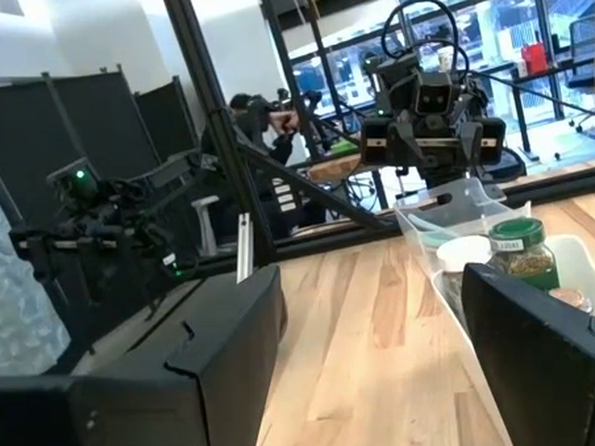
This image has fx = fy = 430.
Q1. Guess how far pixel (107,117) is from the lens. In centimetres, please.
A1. 327.9 centimetres

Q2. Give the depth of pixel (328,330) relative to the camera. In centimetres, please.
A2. 51.7 centimetres

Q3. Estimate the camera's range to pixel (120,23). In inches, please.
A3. 136.3 inches

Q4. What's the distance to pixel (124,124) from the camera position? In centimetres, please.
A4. 338.8 centimetres

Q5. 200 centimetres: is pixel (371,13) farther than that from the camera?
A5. yes

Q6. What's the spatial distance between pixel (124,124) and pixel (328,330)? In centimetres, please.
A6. 329.3 centimetres

